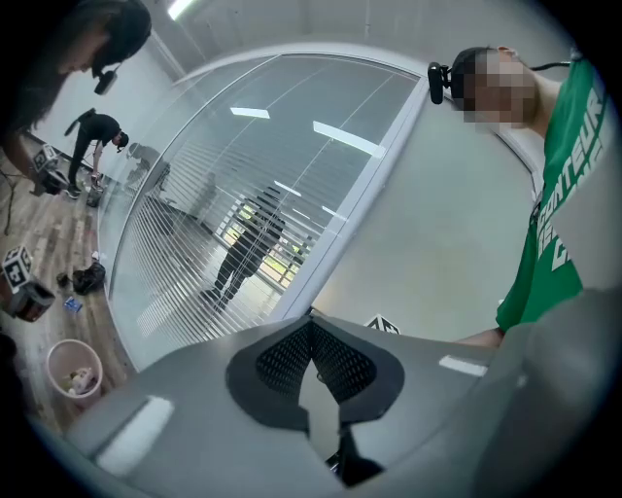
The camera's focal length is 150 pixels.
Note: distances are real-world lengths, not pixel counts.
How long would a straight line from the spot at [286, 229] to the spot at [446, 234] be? 44.8 cm
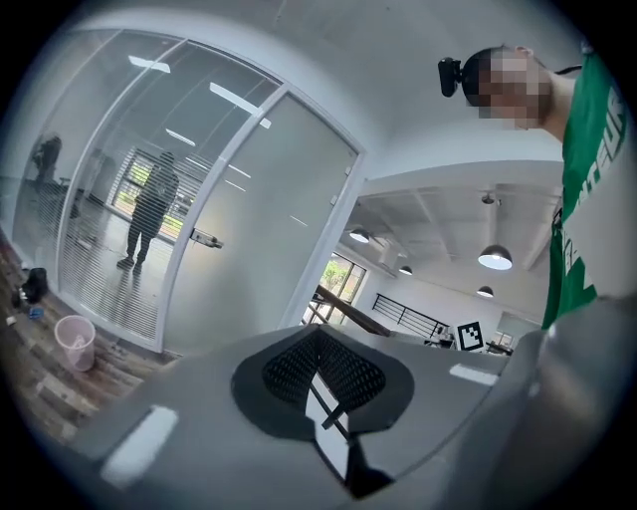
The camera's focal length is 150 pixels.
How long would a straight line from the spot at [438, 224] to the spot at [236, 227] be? 449.9 cm
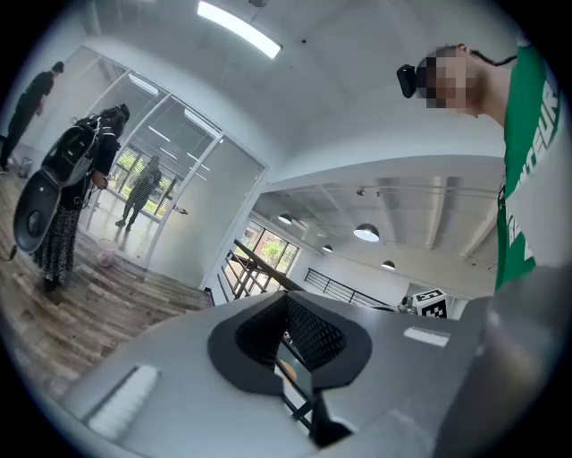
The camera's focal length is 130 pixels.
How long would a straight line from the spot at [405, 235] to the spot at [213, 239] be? 597.2 cm
